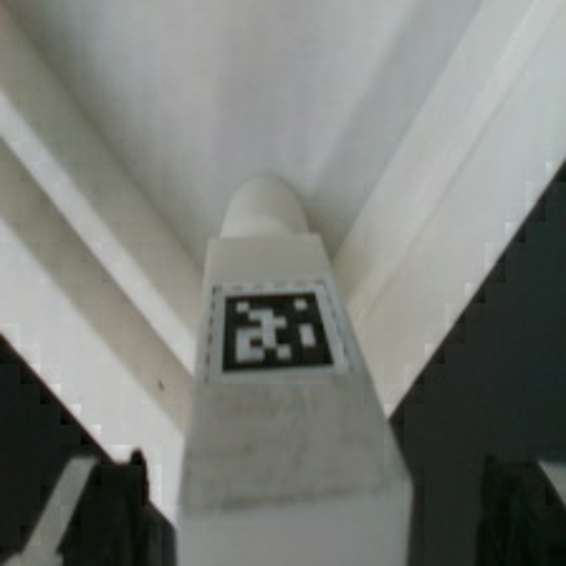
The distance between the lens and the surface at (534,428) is 0.167 m.
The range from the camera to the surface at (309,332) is 0.077 m.
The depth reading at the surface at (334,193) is 0.142 m.
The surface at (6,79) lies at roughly 0.112 m from the camera.
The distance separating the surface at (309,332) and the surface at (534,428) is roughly 0.136 m.
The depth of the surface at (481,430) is 0.167 m.
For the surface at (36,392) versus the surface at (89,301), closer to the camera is the surface at (89,301).
